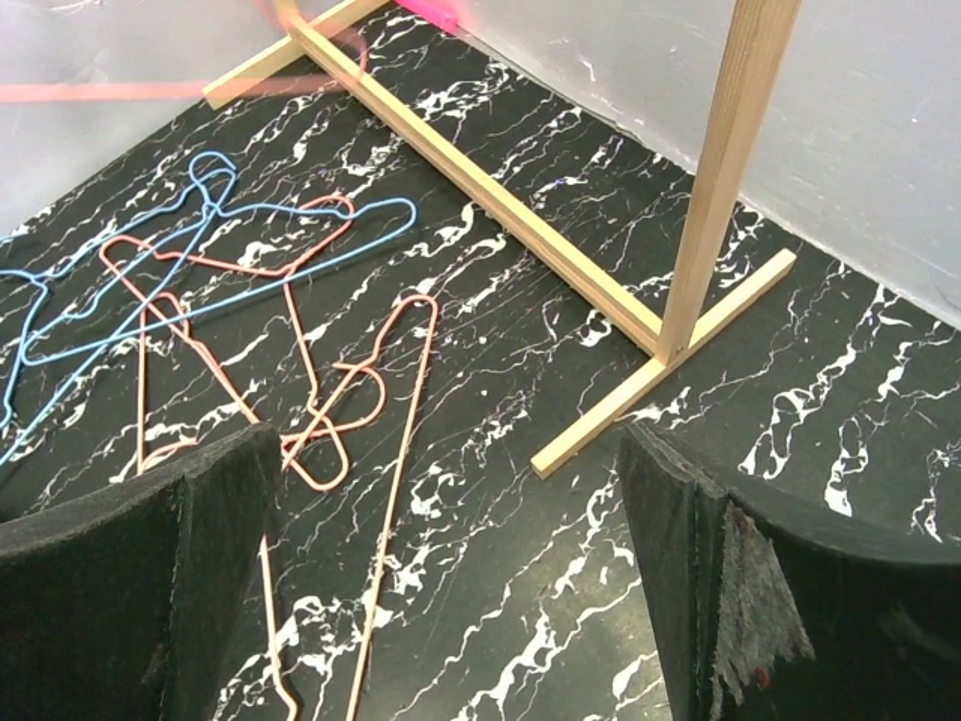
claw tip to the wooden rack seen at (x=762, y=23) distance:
18.3 centimetres
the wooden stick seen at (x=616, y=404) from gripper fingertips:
30.8 centimetres
